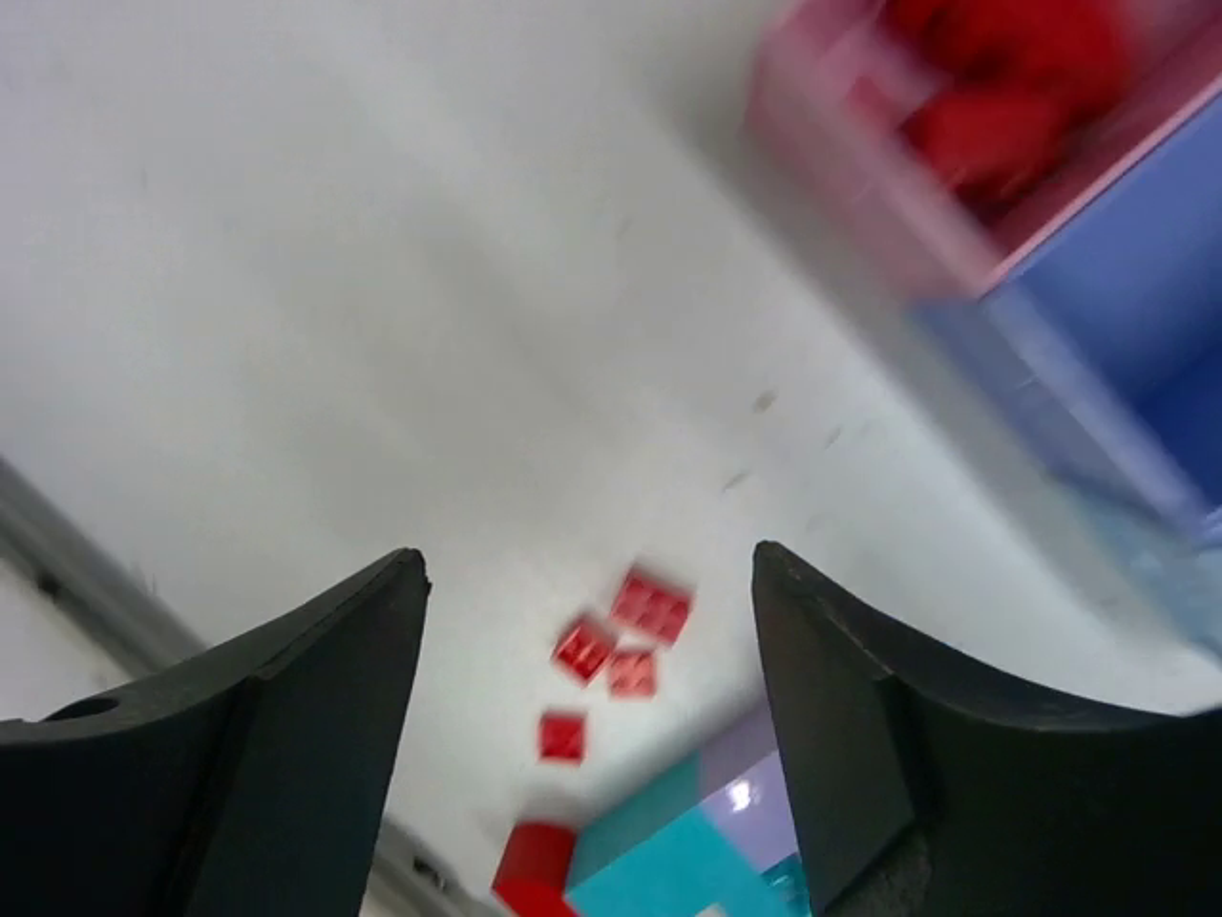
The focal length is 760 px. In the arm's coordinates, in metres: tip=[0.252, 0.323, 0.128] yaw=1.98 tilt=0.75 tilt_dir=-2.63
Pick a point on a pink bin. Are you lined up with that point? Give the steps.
Pink bin: pixel (833, 144)
Spot straight below the gripper: (629, 482)
Offset right in the image ≈ 0.052 m
Offset up in the image ≈ 0.087 m
Image right, in the arm's axes = (cos(yaw), sin(yaw)) = (cos(1.98), sin(1.98)) = (-0.398, 0.917)
Image up, in the arm's axes = (-sin(yaw), cos(yaw)) = (-0.917, -0.398)
Move = offset right × image right + offset up × image up = 0.052 × (-0.398, 0.917) + 0.087 × (-0.917, -0.398) = (-0.100, 0.013) m
Goal = tip + move = (0.252, 0.323) + (-0.100, 0.013) = (0.152, 0.336) m
Length of the move = √((-0.100)² + 0.013²) = 0.101 m
Lined up (within 0.02 m)? 0.101 ≥ 0.02, so no
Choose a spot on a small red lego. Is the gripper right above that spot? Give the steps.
Small red lego: pixel (562, 730)
Spot straight below the gripper: (629, 482)
Offset right in the image ≈ -0.025 m
Offset up in the image ≈ -0.090 m
Image right, in the arm's axes = (cos(yaw), sin(yaw)) = (cos(1.98), sin(1.98)) = (-0.398, 0.917)
Image up, in the arm's axes = (-sin(yaw), cos(yaw)) = (-0.917, -0.398)
Move = offset right × image right + offset up × image up = -0.025 × (-0.398, 0.917) + (-0.090) × (-0.917, -0.398) = (0.092, 0.013) m
Goal = tip + move = (0.252, 0.323) + (0.092, 0.013) = (0.344, 0.336) m
Length of the move = √(0.092² + 0.013²) = 0.093 m
Lined up (within 0.02 m)? 0.093 ≥ 0.02, so no
